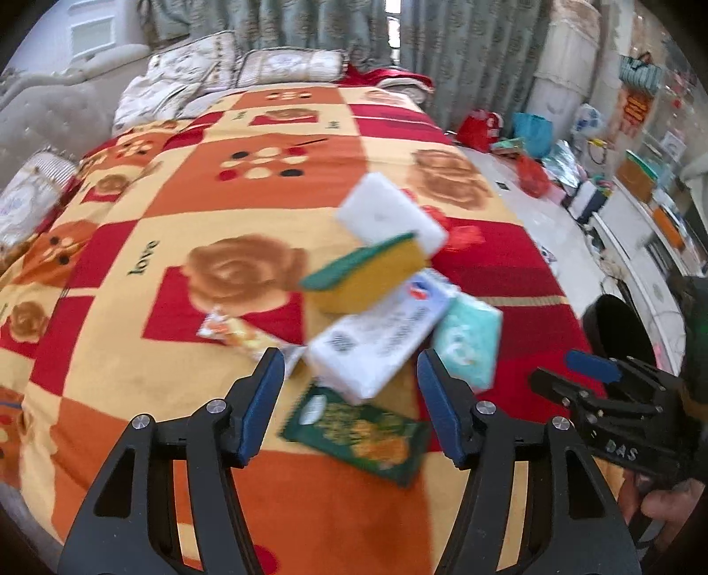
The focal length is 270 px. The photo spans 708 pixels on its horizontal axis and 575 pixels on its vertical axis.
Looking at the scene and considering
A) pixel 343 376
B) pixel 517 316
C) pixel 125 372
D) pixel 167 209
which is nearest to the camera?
pixel 343 376

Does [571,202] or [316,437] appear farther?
[571,202]

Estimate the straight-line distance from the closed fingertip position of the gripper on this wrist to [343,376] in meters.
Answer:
0.02

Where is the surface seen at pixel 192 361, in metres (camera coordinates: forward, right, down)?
(0.191, -0.129, 0.059)

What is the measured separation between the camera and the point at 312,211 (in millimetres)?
311

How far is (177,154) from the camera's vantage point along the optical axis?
41.9 cm

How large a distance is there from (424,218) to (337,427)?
17.6cm

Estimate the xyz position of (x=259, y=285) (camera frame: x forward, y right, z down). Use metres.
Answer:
(0.242, -0.084, -0.003)

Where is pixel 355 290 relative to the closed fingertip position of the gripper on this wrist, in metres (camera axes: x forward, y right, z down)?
(0.023, 0.003, -0.034)

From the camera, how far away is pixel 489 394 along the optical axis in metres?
0.19

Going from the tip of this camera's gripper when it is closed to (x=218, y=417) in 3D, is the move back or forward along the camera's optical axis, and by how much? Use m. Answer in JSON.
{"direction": "back", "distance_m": 0.062}

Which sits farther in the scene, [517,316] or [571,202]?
[571,202]

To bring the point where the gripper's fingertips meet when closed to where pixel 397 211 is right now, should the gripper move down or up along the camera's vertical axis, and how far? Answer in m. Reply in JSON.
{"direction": "up", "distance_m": 0.099}

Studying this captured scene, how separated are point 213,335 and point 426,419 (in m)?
0.17

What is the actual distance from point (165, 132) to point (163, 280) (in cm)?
93.0

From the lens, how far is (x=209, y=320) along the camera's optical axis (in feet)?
0.67

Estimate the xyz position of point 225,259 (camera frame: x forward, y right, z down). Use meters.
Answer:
(0.259, -0.129, -0.030)

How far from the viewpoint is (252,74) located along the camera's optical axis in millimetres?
1145

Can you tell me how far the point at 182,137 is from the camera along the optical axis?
477mm

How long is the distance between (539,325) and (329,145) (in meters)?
0.42

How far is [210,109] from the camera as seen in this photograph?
62.1 cm

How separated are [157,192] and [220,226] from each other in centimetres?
17.8

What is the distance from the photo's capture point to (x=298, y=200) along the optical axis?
325mm

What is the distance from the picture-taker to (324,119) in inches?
20.98

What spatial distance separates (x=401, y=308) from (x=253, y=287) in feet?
0.45

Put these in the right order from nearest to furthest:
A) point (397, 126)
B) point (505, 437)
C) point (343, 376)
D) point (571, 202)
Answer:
1. point (505, 437)
2. point (343, 376)
3. point (397, 126)
4. point (571, 202)

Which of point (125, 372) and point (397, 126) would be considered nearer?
point (125, 372)
